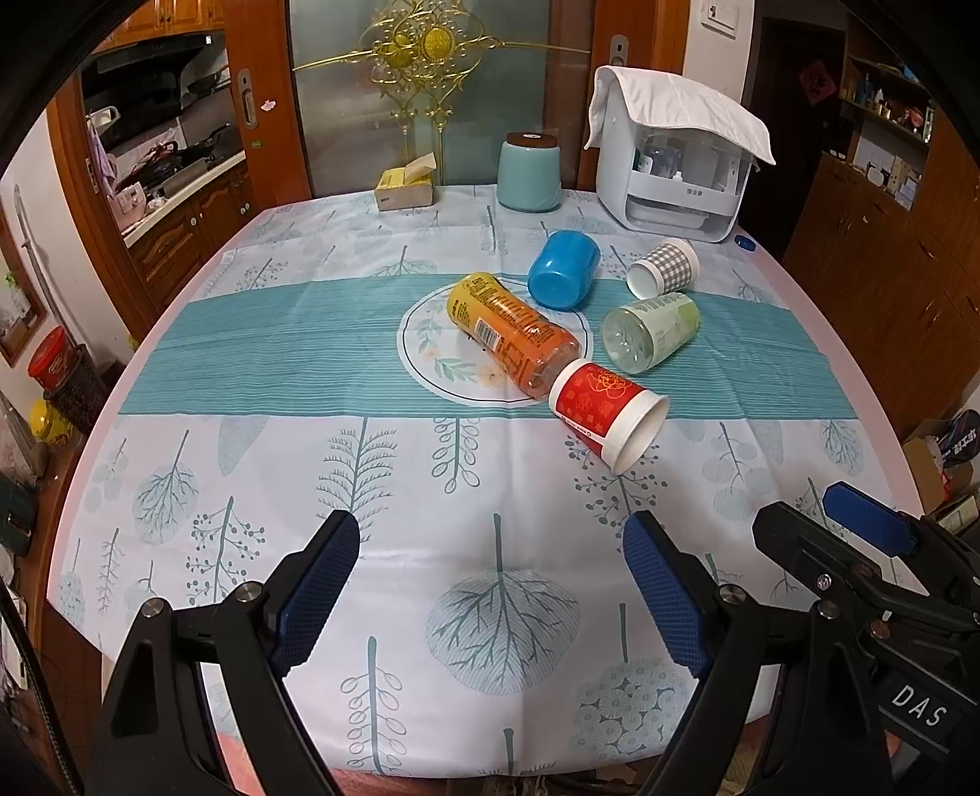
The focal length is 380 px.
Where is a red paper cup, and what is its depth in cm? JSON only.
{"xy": [604, 413], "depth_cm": 25.9}
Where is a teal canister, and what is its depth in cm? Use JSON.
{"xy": [529, 171], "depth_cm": 52.8}
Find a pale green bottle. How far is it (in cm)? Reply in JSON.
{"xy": [648, 330], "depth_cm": 31.0}
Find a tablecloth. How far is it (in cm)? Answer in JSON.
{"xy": [244, 342], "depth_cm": 38.2}
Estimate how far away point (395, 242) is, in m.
0.515
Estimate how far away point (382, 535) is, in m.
0.255
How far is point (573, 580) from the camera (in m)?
0.238
